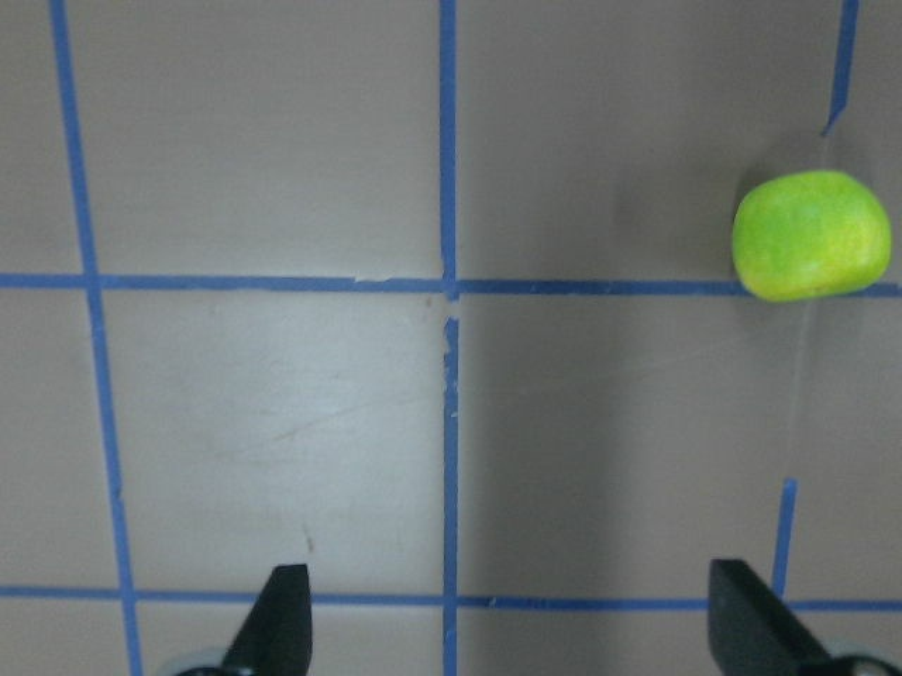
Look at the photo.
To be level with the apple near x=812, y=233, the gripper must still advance 21.5 centimeters.
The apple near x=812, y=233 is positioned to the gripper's right.
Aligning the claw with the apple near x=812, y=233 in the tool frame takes 18.4 centimeters right and 9.4 centimeters up.
